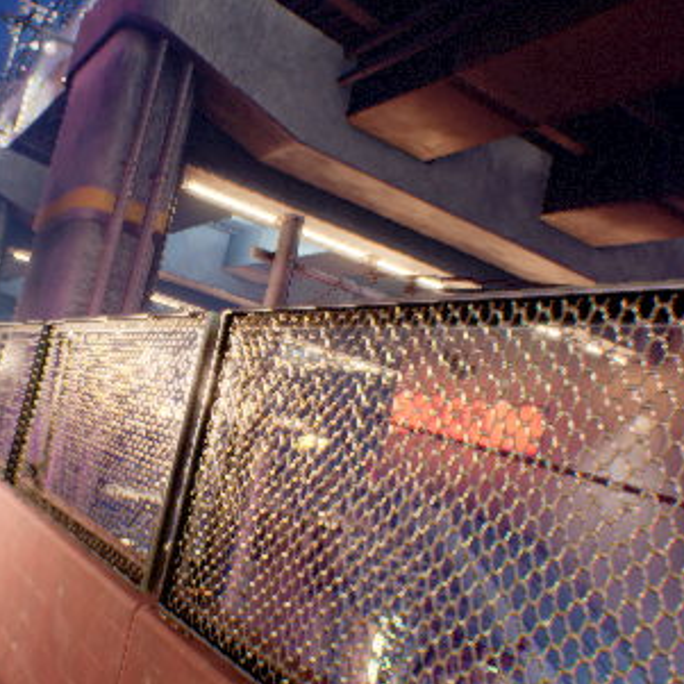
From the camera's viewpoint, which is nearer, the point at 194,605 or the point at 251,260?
the point at 194,605

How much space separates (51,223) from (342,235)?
6.13 meters

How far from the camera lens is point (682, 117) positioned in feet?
49.1

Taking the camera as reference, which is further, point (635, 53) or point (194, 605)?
point (635, 53)

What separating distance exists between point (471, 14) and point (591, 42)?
5.64 feet

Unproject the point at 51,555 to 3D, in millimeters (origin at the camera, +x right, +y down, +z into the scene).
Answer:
(-1632, 1195, 3828)

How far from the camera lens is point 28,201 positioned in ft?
75.5

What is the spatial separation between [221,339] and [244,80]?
10.4 metres

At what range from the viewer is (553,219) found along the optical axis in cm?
1691

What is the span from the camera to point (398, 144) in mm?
14338

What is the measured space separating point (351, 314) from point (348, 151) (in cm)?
1179

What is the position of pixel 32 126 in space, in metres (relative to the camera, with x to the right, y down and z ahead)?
(-9.26, -6.50, 20.36)

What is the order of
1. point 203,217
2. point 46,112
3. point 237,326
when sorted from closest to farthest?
point 237,326 → point 46,112 → point 203,217

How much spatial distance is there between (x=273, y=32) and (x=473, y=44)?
134 inches

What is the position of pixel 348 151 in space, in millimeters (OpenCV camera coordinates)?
(12, -3507, 13608)

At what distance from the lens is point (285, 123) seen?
12.7 m

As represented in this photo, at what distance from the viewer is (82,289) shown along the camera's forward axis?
11.1 metres

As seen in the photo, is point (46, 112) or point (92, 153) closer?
point (92, 153)

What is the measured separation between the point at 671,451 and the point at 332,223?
12130 millimetres

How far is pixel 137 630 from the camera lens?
2.87 metres

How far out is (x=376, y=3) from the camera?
12.9 m

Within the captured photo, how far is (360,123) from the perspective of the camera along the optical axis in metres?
13.7

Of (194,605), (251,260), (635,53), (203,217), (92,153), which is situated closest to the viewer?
(194,605)
